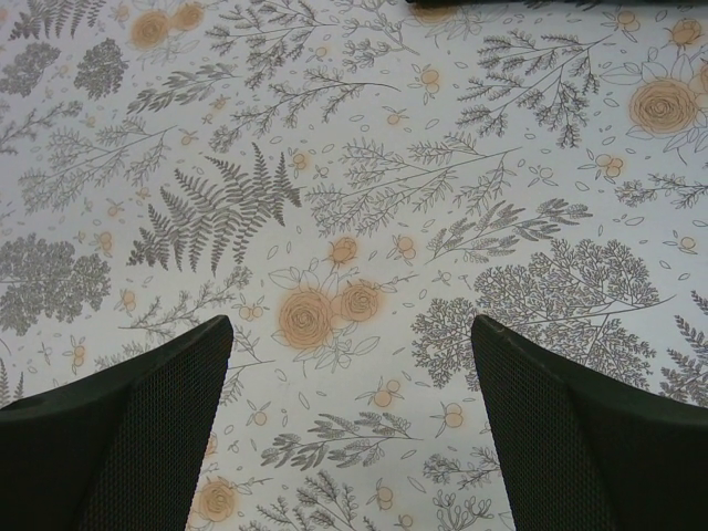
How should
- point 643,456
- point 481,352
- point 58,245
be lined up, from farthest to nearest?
point 58,245 → point 481,352 → point 643,456

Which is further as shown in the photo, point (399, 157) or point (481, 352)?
point (399, 157)

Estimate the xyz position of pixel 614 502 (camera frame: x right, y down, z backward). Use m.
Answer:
(0.041, 0.037, -0.068)

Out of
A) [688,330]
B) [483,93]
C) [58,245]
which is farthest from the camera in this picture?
[58,245]

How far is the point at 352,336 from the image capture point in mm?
302

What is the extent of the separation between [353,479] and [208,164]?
0.265m

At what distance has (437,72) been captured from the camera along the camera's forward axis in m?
0.324

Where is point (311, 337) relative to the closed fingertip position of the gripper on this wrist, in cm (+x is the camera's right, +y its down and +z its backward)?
(-2.9, 2.9, -16.0)

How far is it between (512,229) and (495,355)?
0.607 feet

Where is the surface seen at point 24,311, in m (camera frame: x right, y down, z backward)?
(-0.286, 0.036, -0.372)

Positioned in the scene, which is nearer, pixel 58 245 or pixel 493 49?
pixel 493 49

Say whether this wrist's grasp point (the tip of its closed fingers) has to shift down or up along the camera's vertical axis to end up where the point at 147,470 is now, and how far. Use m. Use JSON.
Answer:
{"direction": "down", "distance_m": 0.023}

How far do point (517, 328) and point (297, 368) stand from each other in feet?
0.497

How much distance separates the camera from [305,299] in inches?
12.41

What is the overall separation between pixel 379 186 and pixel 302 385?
6.02 inches

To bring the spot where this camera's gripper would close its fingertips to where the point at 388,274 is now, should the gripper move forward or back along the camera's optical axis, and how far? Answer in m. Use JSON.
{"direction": "forward", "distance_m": 0.155}

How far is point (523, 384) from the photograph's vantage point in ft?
0.340

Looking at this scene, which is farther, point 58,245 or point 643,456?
point 58,245

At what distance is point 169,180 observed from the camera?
363 mm

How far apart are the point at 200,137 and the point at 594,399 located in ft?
1.181

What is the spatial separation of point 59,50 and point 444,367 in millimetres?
469

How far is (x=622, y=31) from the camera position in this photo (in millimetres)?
298

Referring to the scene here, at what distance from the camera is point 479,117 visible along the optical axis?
310mm

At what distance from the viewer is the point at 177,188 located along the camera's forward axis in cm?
35.9

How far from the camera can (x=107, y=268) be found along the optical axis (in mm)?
361

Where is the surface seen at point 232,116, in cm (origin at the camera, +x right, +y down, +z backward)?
(-10.1, -12.8, -36.0)

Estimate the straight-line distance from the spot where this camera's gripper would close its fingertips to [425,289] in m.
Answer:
0.156
